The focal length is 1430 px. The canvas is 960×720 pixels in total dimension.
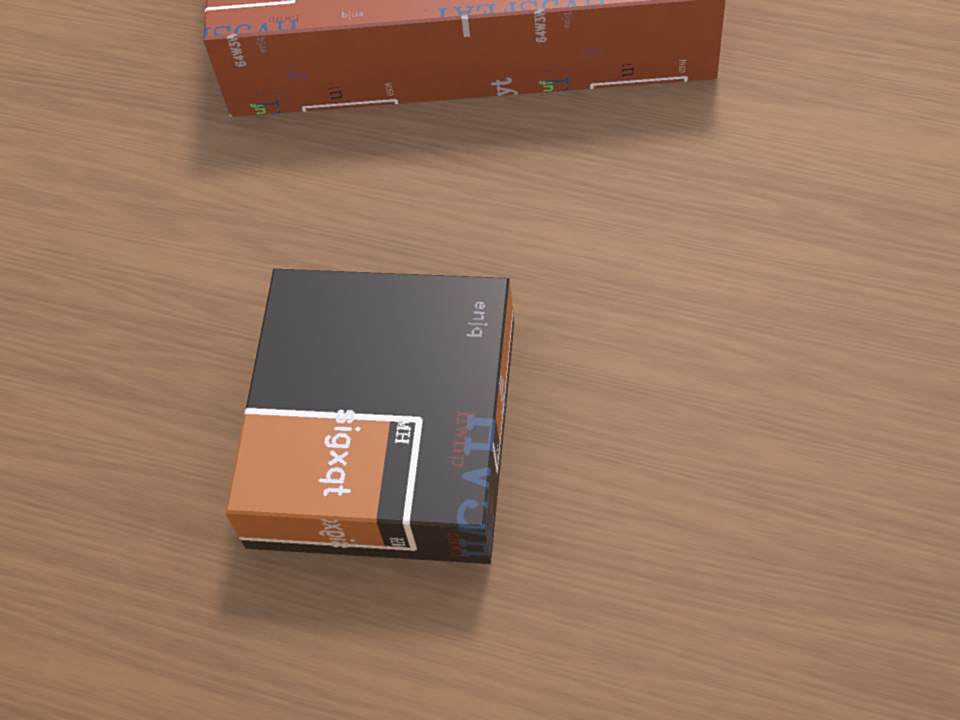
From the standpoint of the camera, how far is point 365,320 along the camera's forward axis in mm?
421

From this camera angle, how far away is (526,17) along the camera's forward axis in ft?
1.510

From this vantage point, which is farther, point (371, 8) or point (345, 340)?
point (371, 8)

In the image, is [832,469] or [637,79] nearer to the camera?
[832,469]

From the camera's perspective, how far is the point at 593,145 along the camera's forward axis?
0.481 meters

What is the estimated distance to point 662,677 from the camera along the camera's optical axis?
39.0 centimetres

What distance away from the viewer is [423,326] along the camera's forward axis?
418 millimetres

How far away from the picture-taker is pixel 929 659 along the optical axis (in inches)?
15.24

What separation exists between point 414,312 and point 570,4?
117mm

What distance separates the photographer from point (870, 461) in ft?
1.368

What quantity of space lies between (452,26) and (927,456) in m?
0.200

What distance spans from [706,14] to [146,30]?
204 millimetres

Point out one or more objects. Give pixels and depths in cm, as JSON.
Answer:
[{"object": "box", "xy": [375, 416], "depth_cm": 40.5}]

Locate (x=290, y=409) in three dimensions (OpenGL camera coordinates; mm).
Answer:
(-54, -14, -408)

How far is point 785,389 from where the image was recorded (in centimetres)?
43.0

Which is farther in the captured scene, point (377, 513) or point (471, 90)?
point (471, 90)

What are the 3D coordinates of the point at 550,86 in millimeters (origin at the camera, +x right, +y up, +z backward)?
(24, 94, -490)

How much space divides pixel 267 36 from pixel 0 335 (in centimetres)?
13.0
